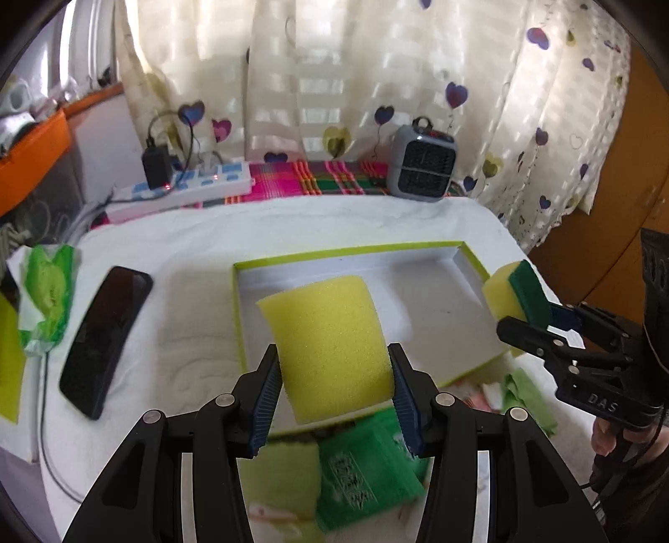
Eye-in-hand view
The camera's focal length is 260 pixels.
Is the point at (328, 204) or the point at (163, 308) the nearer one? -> the point at (163, 308)
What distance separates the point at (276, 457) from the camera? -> 12.9 centimeters
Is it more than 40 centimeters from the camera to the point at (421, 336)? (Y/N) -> N
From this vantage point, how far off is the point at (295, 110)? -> 37.1 centimeters
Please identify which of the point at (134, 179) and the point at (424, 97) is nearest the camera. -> the point at (134, 179)
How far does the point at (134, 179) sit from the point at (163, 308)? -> 30.6 centimeters
